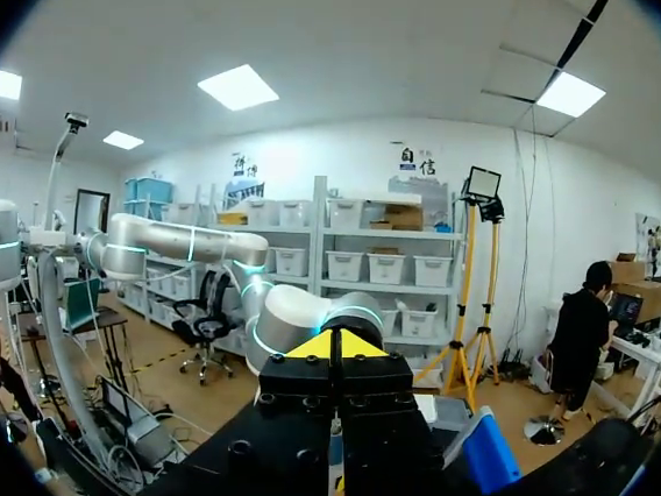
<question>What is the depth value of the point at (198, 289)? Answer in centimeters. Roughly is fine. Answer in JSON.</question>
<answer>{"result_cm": 238}</answer>
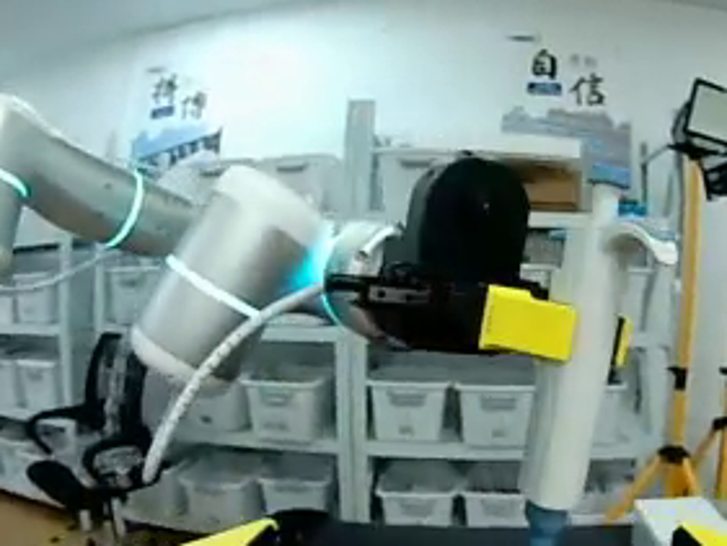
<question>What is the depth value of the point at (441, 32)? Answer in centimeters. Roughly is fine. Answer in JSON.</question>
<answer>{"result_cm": 246}</answer>
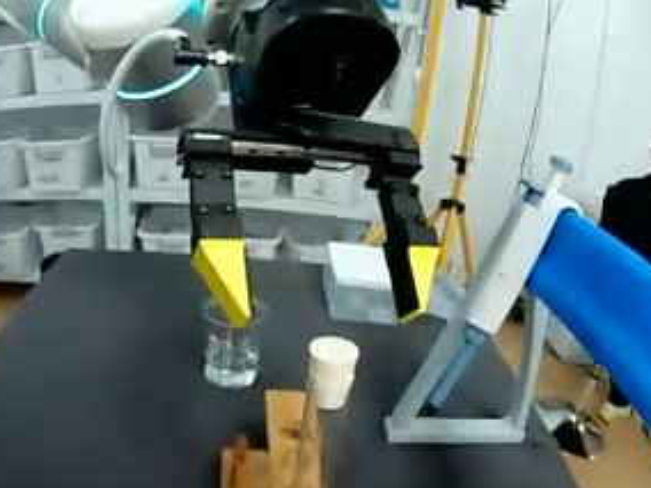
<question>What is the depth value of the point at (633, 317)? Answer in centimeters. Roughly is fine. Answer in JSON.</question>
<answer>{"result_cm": 25}</answer>
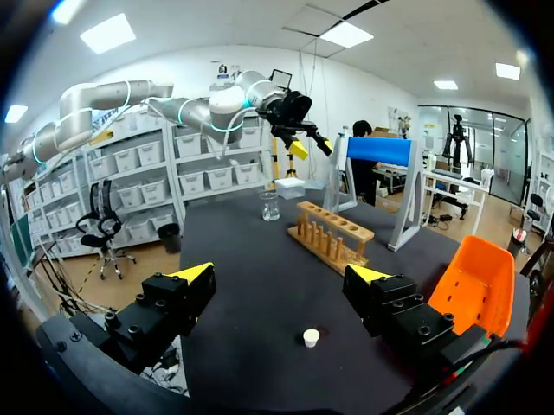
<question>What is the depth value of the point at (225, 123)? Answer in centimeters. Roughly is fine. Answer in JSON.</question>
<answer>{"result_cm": 47}</answer>
